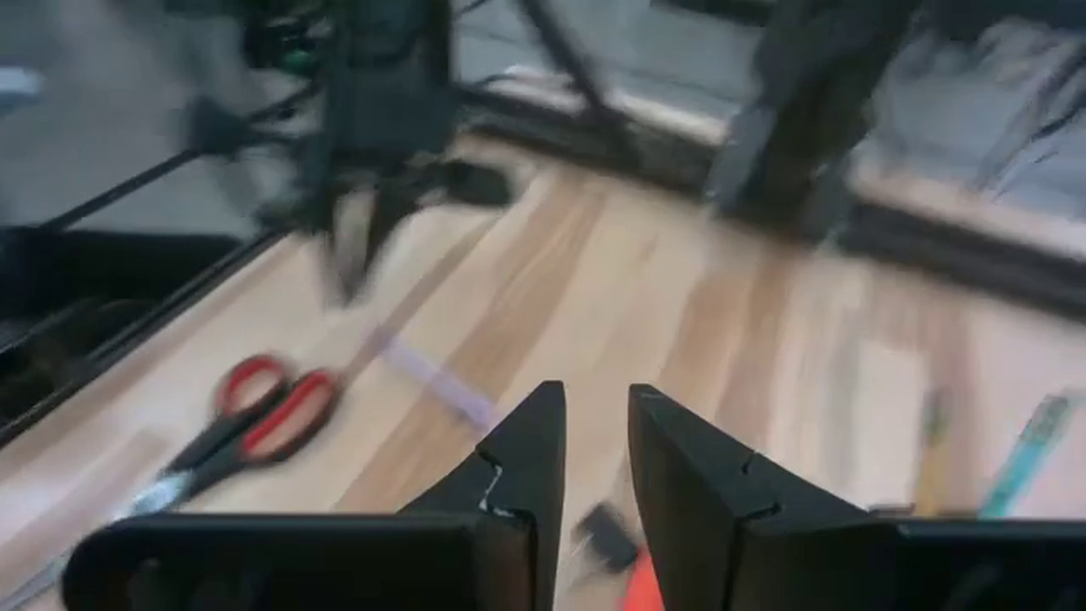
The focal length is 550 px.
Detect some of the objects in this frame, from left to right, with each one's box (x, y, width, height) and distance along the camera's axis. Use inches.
- red and black scissors: [124, 355, 215, 161], 12.9 in
- small black block: [577, 504, 61, 70], 11.4 in
- yellow pencil: [913, 390, 36, 128], 14.6 in
- teal marker: [979, 394, 95, 124], 14.8 in

